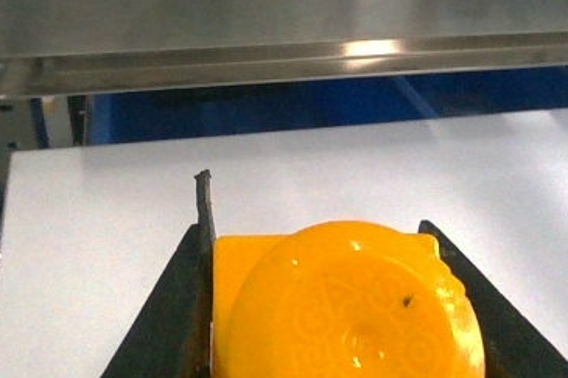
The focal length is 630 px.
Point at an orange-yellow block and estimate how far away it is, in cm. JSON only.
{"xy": [343, 352], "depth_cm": 6.5}
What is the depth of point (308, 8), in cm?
42.7
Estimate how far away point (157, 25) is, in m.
0.414
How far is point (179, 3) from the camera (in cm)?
40.7
